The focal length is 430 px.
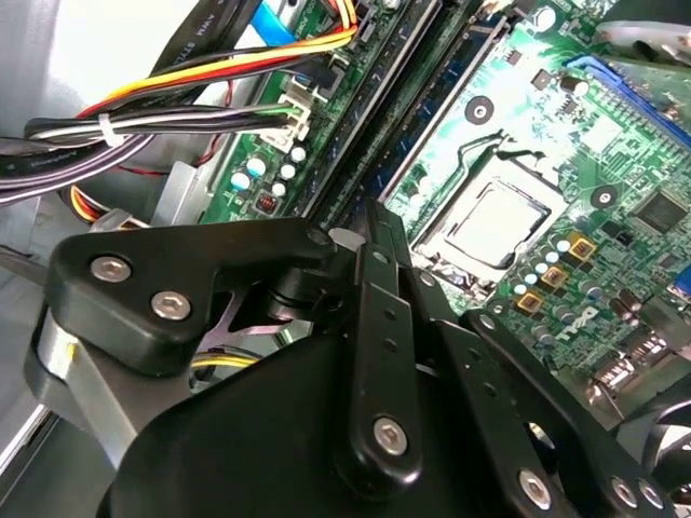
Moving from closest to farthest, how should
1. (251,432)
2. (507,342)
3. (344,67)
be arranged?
(251,432) → (507,342) → (344,67)

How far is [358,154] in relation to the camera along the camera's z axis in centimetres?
18.1

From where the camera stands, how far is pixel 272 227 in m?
0.111

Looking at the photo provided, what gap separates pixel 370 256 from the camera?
0.120m

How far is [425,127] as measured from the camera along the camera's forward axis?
0.524ft

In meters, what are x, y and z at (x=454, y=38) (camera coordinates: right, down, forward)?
(0.041, -0.081, 0.157)

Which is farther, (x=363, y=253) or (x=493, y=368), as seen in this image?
(x=363, y=253)

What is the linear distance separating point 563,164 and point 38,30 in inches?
8.99

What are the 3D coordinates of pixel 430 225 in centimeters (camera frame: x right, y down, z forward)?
(4.0, -1.4, 19.8)

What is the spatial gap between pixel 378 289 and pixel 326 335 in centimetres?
1.8

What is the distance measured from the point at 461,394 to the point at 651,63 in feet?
0.392

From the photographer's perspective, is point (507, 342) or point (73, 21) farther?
point (73, 21)

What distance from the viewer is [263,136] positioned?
156 mm

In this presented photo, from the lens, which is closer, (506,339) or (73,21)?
(506,339)

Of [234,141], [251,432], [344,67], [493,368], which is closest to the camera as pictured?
[251,432]

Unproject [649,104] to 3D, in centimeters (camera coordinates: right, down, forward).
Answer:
(11.8, -5.8, 16.3)

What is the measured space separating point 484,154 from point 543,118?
0.027 metres

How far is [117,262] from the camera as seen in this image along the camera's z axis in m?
0.076

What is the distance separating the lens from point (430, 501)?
0.216ft

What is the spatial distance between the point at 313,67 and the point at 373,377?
0.100 m

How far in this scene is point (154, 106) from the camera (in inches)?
4.92

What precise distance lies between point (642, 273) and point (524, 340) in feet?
0.224

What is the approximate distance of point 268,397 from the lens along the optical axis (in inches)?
2.77
